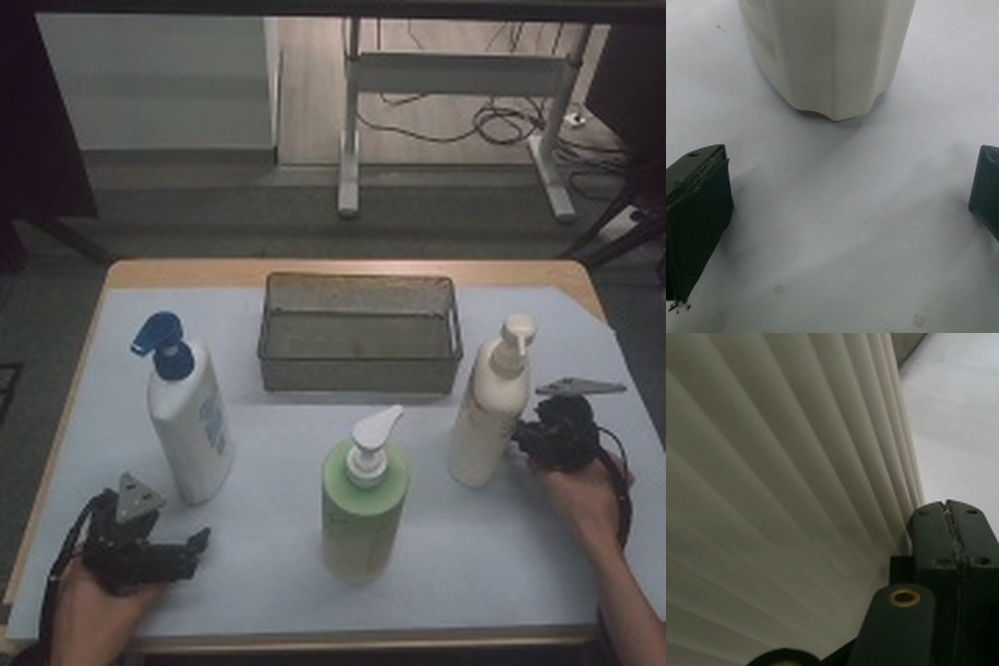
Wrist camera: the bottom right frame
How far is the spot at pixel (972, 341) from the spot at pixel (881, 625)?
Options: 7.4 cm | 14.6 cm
14.6 cm
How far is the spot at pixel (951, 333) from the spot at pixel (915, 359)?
2.1 cm
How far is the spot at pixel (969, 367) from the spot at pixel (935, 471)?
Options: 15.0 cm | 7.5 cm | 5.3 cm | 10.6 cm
5.3 cm
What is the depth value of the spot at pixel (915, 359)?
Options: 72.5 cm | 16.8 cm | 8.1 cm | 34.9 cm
16.8 cm
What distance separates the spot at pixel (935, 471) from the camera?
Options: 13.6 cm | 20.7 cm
13.6 cm
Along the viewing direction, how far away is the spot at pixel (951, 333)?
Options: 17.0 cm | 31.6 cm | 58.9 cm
17.0 cm
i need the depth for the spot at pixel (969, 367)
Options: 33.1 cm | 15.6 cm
15.6 cm
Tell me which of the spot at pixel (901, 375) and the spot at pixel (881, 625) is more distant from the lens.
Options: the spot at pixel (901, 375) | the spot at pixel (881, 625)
the spot at pixel (901, 375)
